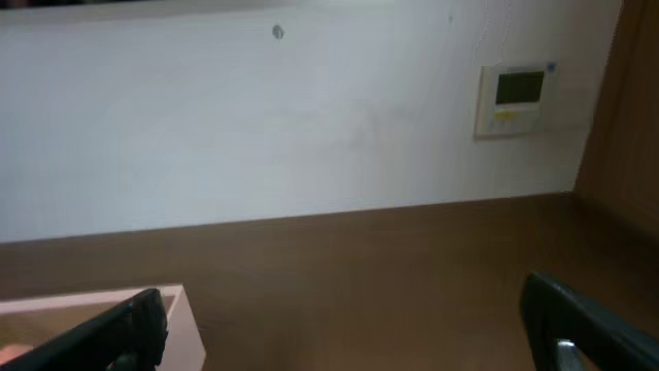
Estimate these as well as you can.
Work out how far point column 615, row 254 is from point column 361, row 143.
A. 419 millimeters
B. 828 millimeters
A.
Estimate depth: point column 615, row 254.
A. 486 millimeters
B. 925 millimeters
A.
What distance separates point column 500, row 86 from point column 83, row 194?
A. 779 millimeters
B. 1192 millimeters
A.
